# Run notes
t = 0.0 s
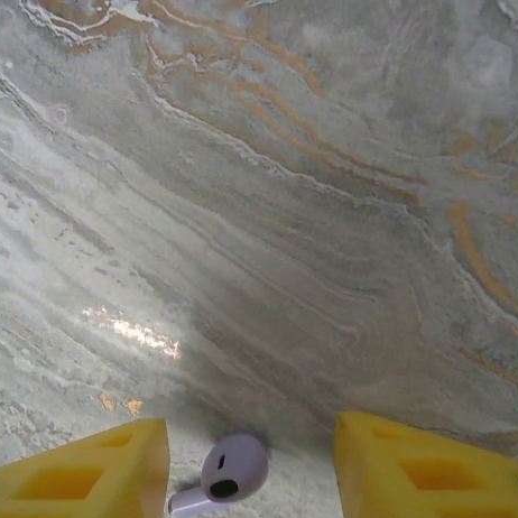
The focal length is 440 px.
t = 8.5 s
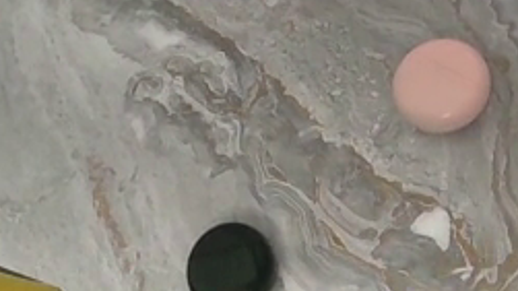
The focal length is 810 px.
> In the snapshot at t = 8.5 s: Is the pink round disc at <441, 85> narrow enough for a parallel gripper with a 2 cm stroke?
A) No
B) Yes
A
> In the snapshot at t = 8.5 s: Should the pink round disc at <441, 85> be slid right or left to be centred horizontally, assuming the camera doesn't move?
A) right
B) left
B
